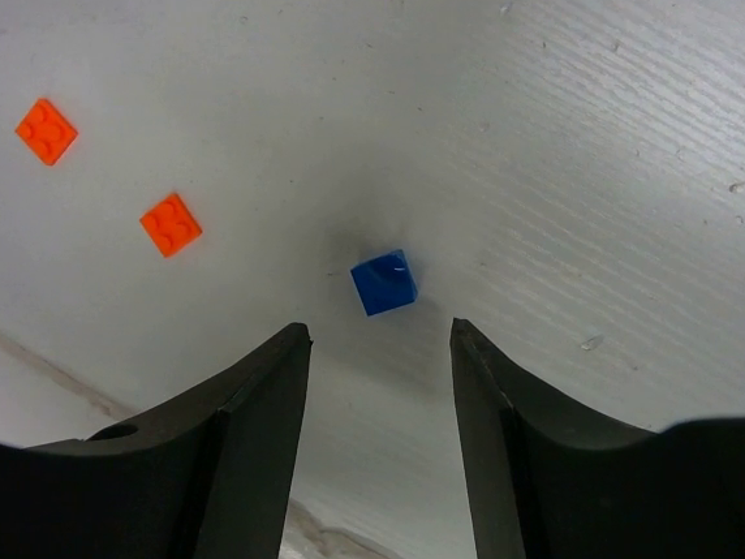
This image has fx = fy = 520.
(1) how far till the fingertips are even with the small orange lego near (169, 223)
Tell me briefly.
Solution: I'd say 0.042m.
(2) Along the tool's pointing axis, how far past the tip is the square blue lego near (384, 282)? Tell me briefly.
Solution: Around 0.018m forward.
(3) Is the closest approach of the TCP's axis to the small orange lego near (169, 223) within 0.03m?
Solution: No.
